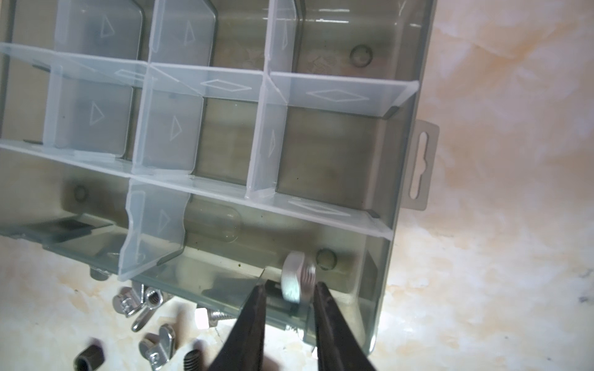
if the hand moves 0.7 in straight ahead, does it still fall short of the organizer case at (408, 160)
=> yep
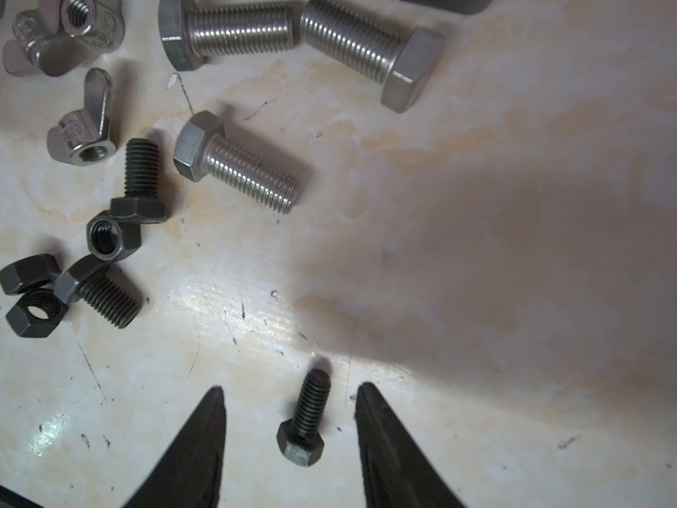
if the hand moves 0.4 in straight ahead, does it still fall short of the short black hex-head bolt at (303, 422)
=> yep
